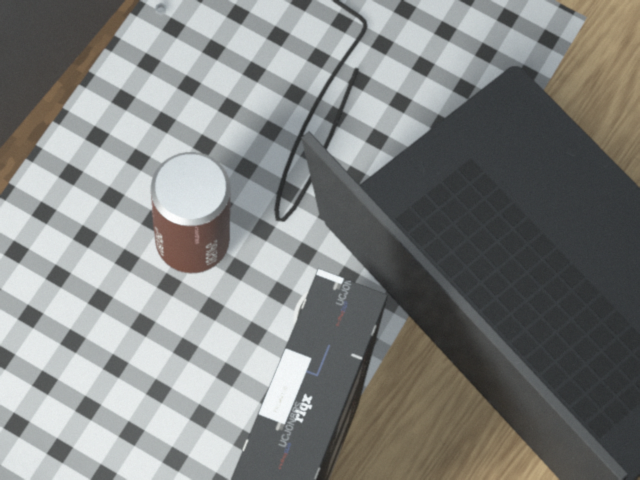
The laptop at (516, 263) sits one hundred fifty-six centimetres from the camera.
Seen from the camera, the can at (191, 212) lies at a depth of one hundred forty-four centimetres.
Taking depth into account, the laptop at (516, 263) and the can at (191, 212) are thirty-one centimetres apart.
